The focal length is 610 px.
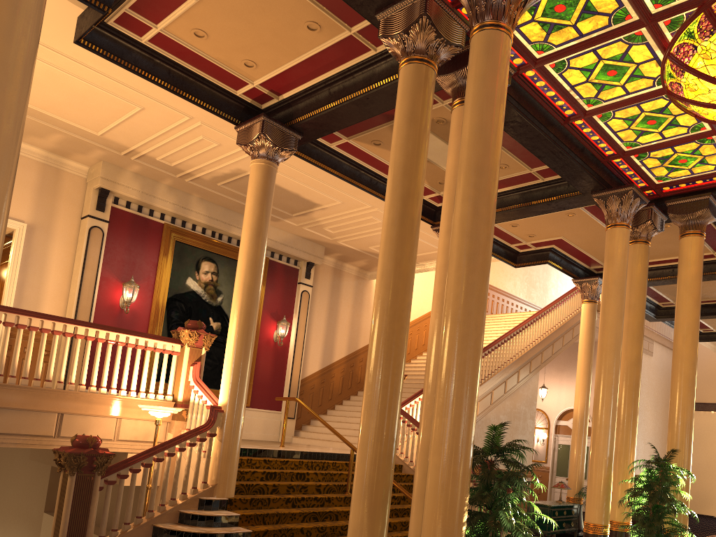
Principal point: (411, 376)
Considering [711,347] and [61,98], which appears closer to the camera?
[61,98]

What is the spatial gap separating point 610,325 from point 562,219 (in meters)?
3.20

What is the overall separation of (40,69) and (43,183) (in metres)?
3.12

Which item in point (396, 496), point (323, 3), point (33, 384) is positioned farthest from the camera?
point (396, 496)

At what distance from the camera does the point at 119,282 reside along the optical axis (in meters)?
11.5

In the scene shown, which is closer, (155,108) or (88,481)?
(88,481)

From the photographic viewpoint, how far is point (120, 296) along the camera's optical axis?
11.5 meters

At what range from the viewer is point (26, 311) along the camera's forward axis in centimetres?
722

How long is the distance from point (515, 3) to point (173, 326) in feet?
30.7

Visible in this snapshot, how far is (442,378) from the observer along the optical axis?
190 inches

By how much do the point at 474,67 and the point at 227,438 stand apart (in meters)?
5.13

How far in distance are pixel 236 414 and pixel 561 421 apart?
609 inches

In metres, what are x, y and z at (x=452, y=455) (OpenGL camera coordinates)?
(0.37, -0.61, -4.70)

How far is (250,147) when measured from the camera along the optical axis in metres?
8.14

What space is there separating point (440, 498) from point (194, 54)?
20.2 ft

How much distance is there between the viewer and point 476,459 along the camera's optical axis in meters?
5.16

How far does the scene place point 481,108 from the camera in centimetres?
499

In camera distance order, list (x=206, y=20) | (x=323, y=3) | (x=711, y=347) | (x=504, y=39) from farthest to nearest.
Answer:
(x=711, y=347) → (x=206, y=20) → (x=323, y=3) → (x=504, y=39)

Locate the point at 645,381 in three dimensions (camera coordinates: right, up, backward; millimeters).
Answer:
(8708, -168, -22129)

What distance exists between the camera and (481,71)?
5.03 metres

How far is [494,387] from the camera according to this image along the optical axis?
1475 centimetres

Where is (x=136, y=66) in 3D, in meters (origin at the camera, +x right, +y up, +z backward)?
(-3.25, 3.69, -7.23)

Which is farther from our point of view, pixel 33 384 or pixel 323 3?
pixel 33 384
